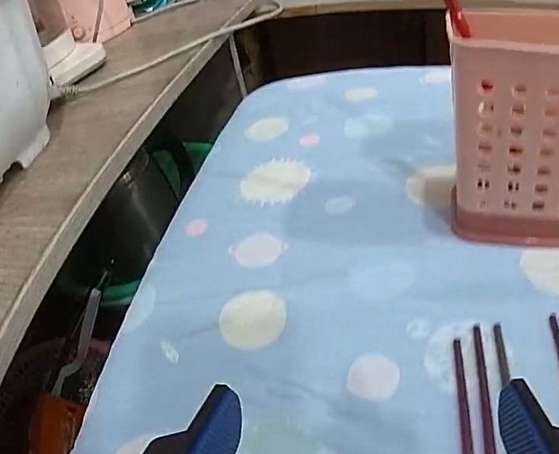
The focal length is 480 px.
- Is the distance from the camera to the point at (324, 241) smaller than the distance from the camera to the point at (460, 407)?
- Nope
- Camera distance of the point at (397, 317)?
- 280 mm
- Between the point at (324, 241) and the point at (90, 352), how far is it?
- 386 mm
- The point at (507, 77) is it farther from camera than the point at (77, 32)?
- Nope
